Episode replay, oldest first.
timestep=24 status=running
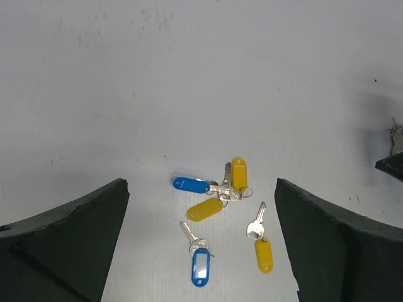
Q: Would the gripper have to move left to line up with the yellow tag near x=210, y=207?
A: No
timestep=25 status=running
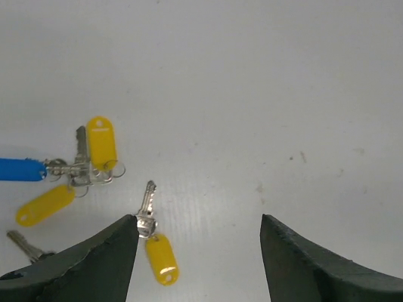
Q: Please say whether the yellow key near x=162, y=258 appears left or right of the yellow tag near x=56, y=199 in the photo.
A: Right
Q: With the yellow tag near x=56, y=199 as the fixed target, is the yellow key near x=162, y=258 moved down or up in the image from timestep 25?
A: Up
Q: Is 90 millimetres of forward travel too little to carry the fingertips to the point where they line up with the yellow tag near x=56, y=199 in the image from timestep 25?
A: No
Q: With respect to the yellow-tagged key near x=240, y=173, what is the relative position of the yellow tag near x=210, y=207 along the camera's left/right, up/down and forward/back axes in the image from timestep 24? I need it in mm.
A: 42 millimetres left, 43 millimetres down and 21 millimetres back
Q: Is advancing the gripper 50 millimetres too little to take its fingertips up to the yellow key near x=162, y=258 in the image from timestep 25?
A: No
